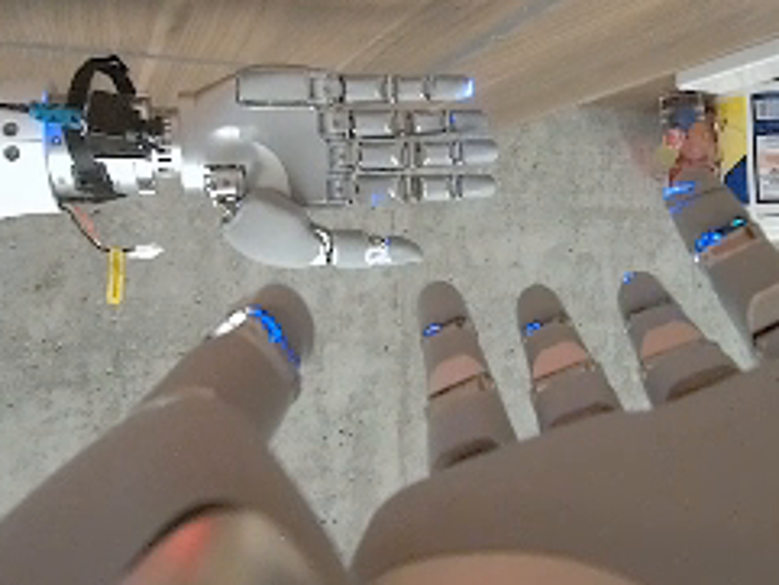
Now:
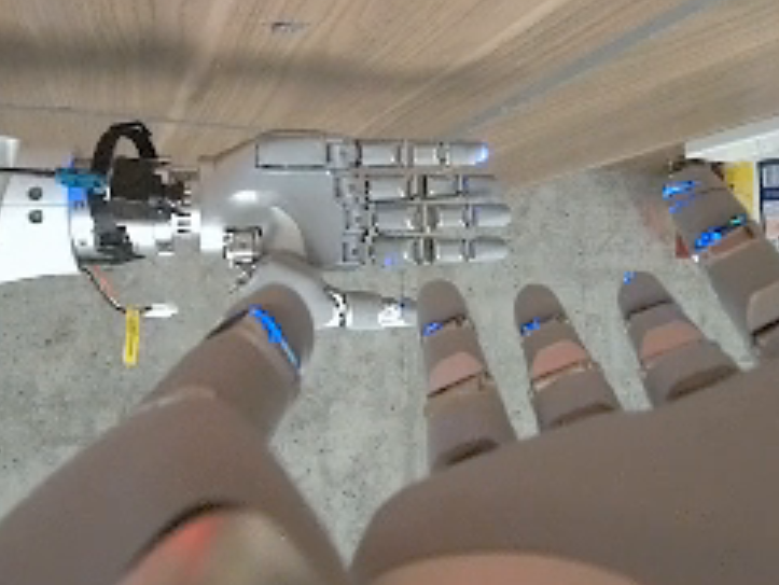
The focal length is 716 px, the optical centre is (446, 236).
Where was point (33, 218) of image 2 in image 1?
[9, 154]
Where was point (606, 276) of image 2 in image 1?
[596, 217]
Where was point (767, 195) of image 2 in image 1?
[760, 129]
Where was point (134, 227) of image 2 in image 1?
[113, 165]
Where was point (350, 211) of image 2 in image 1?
[335, 148]
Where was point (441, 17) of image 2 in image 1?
out of view
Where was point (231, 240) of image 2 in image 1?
[213, 178]
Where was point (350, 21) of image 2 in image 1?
out of view
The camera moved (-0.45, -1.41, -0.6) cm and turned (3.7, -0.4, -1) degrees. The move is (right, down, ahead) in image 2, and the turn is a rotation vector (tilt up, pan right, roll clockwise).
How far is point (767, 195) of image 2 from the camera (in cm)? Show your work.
In image 1: (760, 129)
Lens distortion: small, but non-square pixels can throw off triangulation
Estimated depth ≈ 101.7 cm
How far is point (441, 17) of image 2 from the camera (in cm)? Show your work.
In image 1: out of view, so can't triangulate
Estimated depth ≈ 43.8 cm
